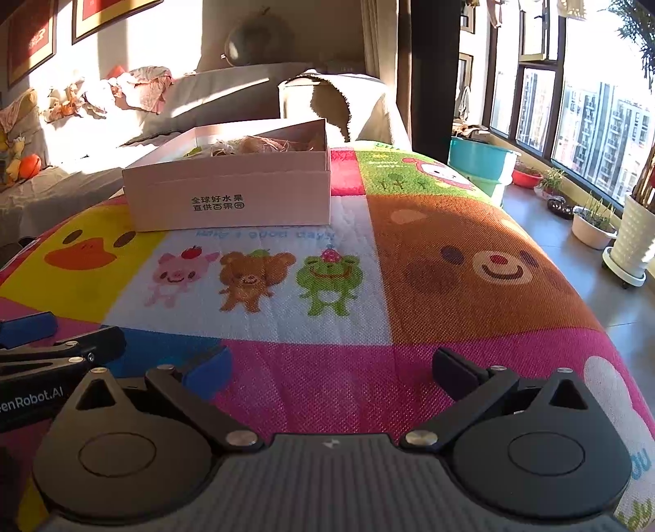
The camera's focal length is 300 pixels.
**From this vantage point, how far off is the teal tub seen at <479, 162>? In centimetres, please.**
114.0 cm

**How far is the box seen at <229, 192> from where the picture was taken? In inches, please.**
9.6 in

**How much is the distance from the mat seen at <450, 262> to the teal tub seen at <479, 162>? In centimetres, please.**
117.9 cm

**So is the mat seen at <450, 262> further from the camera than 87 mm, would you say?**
yes

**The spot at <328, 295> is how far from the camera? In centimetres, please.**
19.4 cm

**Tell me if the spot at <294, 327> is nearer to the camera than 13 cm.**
no

